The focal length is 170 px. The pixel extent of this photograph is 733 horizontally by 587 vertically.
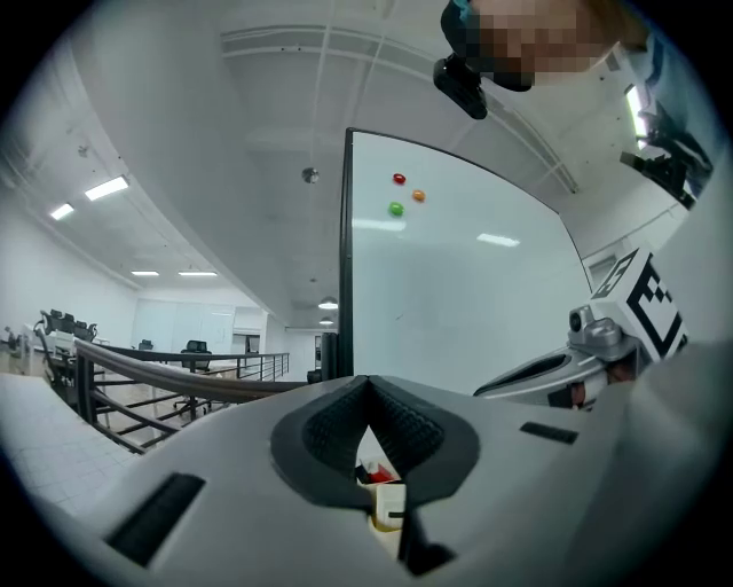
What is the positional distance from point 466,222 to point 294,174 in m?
2.683

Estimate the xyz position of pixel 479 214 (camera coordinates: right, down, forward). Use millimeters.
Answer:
(277, -197, 365)

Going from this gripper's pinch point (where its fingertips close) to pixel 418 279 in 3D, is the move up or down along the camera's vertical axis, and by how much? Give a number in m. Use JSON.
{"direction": "up", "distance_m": 0.077}

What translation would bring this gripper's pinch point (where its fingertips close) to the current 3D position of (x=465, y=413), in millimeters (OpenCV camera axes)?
(29, -8, -57)

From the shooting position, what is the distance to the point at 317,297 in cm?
441.8

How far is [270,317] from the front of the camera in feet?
13.345

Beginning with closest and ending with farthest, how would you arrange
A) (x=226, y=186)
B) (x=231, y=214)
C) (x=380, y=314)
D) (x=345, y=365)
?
(x=345, y=365) < (x=380, y=314) < (x=226, y=186) < (x=231, y=214)

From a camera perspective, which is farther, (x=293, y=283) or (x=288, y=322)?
(x=288, y=322)

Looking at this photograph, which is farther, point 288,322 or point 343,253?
point 288,322

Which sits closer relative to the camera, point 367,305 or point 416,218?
point 367,305

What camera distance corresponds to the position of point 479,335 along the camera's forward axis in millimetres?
260

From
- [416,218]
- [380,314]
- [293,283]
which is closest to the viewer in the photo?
[380,314]

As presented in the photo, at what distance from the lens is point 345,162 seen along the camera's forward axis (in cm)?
33.2

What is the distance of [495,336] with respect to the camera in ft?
0.876

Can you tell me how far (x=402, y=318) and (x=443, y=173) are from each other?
1.391 feet

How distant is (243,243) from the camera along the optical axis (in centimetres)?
216.4

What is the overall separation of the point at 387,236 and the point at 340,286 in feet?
0.392

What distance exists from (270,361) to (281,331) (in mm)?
1019

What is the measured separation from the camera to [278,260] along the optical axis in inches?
131.70

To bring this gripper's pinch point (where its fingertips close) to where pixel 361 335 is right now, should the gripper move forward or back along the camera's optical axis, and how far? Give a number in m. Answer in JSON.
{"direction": "forward", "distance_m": 0.114}

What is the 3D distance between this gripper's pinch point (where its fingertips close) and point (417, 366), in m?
0.139

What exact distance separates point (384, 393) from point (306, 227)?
3376mm

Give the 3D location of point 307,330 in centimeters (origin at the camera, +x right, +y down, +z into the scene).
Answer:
(-172.5, 104.7, 472.9)

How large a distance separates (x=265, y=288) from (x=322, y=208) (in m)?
1.917

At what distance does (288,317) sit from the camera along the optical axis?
447.8 centimetres

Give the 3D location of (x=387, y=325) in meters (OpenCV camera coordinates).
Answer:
(0.027, 0.043, 0.236)

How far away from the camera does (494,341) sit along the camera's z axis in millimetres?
264
